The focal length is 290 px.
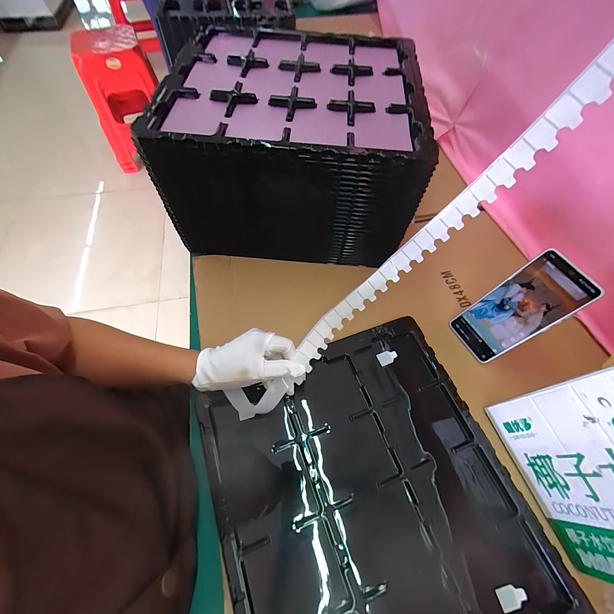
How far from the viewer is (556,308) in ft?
1.171

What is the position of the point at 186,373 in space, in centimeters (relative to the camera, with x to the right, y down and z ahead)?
(-14.7, 8.1, 35.0)

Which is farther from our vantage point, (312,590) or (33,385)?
(312,590)

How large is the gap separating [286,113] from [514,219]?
0.443 meters

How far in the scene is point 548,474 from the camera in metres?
0.322

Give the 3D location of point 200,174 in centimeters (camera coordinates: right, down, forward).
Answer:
(-13.8, -17.2, 37.3)

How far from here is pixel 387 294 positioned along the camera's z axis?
1.314ft

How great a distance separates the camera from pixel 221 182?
15.36 inches

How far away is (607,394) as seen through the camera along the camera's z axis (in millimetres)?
246

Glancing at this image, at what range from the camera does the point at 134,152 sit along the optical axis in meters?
1.360

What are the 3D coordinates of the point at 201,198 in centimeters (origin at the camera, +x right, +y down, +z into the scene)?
(-15.3, -15.8, 41.9)

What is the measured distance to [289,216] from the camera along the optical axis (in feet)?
1.565

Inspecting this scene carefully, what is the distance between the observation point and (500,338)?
40.5cm

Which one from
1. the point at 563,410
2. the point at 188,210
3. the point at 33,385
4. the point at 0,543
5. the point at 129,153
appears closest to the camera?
the point at 0,543

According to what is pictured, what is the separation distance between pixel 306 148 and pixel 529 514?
495 millimetres

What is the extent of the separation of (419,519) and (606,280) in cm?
45.0

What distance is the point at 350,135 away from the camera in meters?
0.358

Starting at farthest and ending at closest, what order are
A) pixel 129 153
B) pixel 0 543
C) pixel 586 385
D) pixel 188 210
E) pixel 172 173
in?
pixel 129 153
pixel 188 210
pixel 172 173
pixel 586 385
pixel 0 543

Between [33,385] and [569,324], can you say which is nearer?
[33,385]

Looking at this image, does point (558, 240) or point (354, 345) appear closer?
point (354, 345)

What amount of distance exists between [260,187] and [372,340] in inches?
10.83

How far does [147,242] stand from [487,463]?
66.59 inches

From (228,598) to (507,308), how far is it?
476mm
